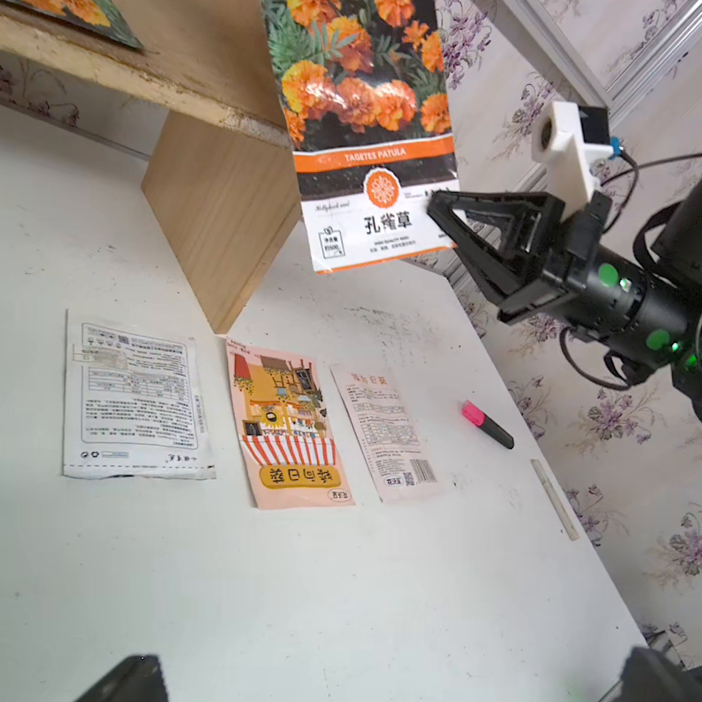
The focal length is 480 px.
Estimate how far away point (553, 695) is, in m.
0.52
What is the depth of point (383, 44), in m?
0.31
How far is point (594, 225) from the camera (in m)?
0.30
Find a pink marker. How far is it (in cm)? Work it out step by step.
Location: (472, 413)
Edges: (463, 405), (514, 447)
Size in pixels = √((514 - 463)² + (447 - 405)²) = 66 px
Physical size ≈ 10.7 cm
Depth = focal length × physical size / size in pixels = 480 × 10.7 / 66 = 77.8 cm
